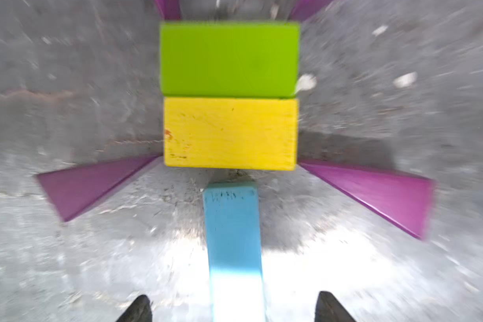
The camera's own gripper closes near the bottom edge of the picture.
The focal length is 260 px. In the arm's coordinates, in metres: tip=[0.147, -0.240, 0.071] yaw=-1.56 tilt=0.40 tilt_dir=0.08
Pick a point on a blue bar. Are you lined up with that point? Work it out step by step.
Blue bar: pixel (235, 265)
Spot straight below the gripper: (234, 259)
Gap right in the picture ≈ 0.001 m
Gap up in the picture ≈ -0.003 m
Picture right, in the arm's axes = (cos(yaw), sin(yaw)) = (cos(-1.56), sin(-1.56)) = (0.011, -1.000)
Picture up, in the arm's axes = (-sin(yaw), cos(yaw)) = (1.000, 0.011)
Move = gap right × picture right + gap up × picture up = 0.001 × (0.011, -1.000) + (-0.003) × (1.000, 0.011) = (-0.003, -0.001) m
Target = tip + move = (0.147, -0.240) + (-0.003, -0.001) = (0.144, -0.241) m
Distance to move = √((-0.003)² + (-0.001)²) = 0.003 m
Lined up (within 0.02 m)? 0.003 < 0.02, so yes
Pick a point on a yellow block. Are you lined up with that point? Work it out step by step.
Yellow block: pixel (229, 131)
Spot straight below the gripper: (234, 259)
Gap right in the picture ≈ -0.001 m
Gap up in the picture ≈ 0.062 m
Picture right, in the arm's axes = (cos(yaw), sin(yaw)) = (cos(-1.56), sin(-1.56)) = (0.011, -1.000)
Picture up, in the arm's axes = (-sin(yaw), cos(yaw)) = (1.000, 0.011)
Move = gap right × picture right + gap up × picture up = -0.001 × (0.011, -1.000) + 0.062 × (1.000, 0.011) = (0.062, 0.002) m
Target = tip + move = (0.147, -0.240) + (0.062, 0.002) = (0.209, -0.238) m
Distance to move = √(0.062² + 0.002²) = 0.062 m
Lined up (within 0.02 m)? 0.062 ≥ 0.02, so no
